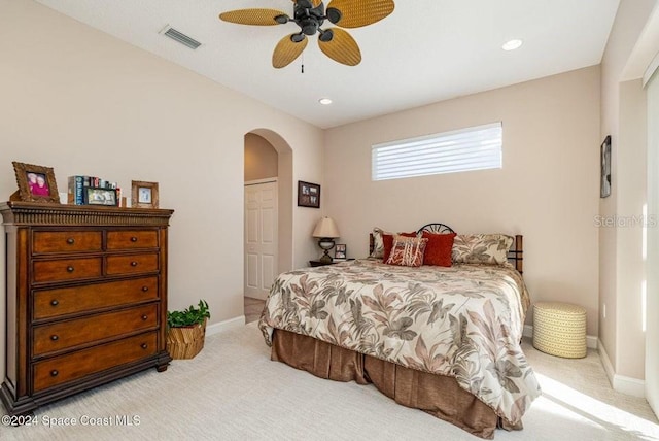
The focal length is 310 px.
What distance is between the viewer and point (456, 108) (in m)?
3.87

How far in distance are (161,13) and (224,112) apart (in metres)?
1.25

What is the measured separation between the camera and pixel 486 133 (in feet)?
12.1

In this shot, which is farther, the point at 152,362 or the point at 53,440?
the point at 152,362

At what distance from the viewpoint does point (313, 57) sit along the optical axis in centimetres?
295

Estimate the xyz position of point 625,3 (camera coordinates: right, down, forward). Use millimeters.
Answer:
(1998, -1463, 2092)

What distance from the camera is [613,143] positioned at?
2.42 m

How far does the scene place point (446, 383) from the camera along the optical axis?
1.90 meters

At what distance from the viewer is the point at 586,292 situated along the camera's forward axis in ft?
10.1

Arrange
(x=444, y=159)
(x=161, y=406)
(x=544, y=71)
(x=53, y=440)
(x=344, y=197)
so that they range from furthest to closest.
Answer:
(x=344, y=197) → (x=444, y=159) → (x=544, y=71) → (x=161, y=406) → (x=53, y=440)

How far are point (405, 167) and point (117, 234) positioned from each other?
342cm

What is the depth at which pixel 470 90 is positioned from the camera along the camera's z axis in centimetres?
363

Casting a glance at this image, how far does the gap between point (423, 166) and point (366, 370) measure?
9.20ft

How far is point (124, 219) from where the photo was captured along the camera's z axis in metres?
2.31

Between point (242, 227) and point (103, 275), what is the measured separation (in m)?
1.72

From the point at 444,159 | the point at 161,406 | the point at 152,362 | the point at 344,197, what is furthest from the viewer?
the point at 344,197

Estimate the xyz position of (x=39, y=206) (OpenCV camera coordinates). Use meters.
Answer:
(-1.75, -0.08, 1.87)

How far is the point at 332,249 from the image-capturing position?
4.96 meters

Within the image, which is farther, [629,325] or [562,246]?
[562,246]

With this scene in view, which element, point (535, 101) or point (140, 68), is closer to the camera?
point (140, 68)

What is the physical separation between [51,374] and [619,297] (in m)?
3.85

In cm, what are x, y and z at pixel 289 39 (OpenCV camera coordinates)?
(-28, -129, 221)

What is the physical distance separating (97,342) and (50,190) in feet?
3.59
